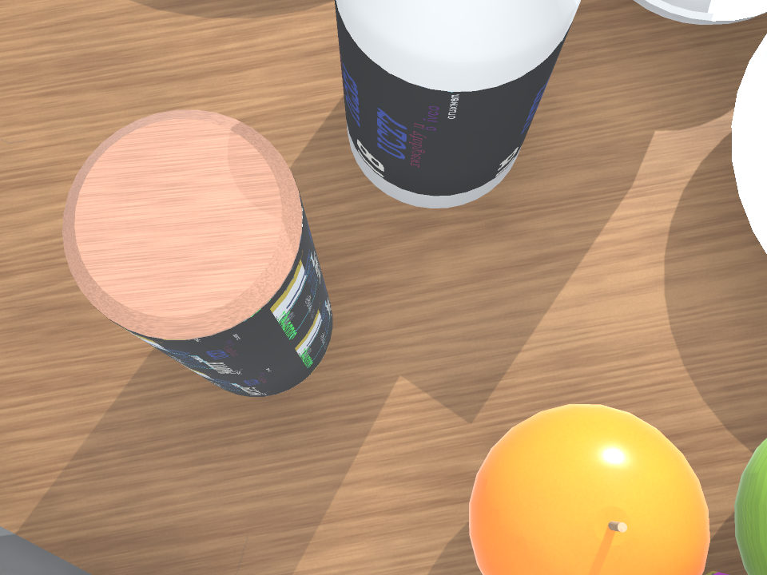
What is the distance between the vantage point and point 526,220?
1.099 ft

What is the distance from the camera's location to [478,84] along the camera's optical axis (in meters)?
0.233

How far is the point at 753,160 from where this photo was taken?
12.65 inches

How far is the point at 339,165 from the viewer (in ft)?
1.114

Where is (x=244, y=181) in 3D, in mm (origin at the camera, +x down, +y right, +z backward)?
(-23, -31, -197)

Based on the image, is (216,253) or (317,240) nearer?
(216,253)

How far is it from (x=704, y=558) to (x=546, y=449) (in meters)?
0.056

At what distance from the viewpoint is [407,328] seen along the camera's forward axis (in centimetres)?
32.6

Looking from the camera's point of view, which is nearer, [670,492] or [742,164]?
[670,492]

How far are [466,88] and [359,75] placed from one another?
0.036 meters

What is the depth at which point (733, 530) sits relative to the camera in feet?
1.020

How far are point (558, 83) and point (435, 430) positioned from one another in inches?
5.56

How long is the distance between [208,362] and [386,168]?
111 mm

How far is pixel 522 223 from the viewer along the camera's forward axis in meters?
0.335

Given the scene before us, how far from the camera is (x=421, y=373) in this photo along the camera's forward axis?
1.058 feet

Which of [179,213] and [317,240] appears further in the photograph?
[317,240]

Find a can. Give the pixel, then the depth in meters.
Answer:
(201, 250), 0.194 meters

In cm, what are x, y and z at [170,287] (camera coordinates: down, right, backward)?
(0.0, -4.5, -19.2)
